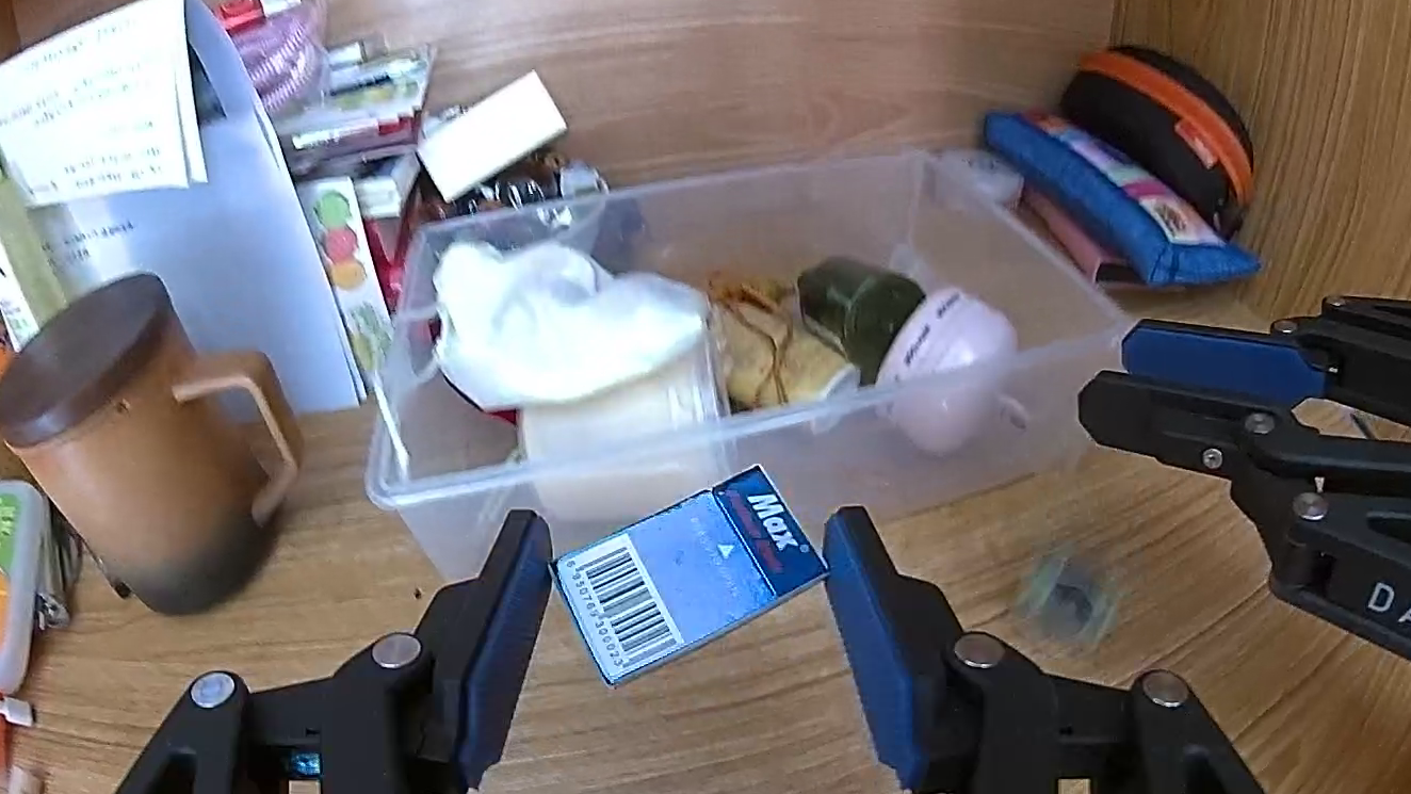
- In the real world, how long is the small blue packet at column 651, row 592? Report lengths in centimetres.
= 4.6
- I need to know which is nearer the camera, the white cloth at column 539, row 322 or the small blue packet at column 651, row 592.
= small blue packet
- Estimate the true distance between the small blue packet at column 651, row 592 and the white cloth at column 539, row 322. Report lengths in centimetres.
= 10.8
